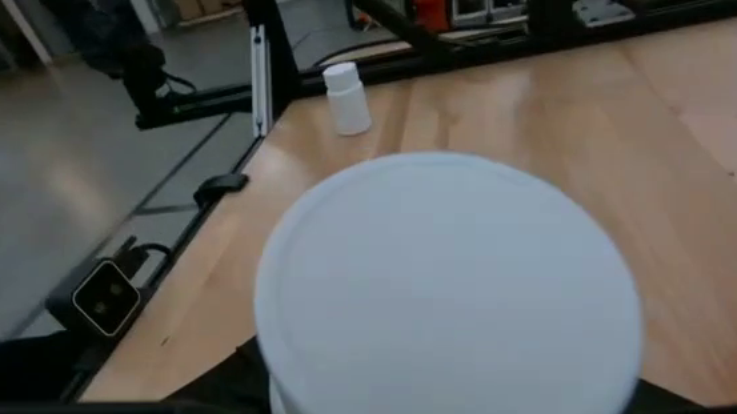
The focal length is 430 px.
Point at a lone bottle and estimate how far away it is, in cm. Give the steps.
Location: (347, 97)
Edges: (339, 64), (355, 135)
Apparent size = √((355 − 339)² + (135 − 64)²) = 73 px
Actual size ≈ 7.5 cm
Depth = focal length × actual size / apparent size = 430 × 7.5 / 73 = 44.2 cm
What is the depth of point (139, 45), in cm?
61.4
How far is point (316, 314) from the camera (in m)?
0.056
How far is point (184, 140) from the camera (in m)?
2.992
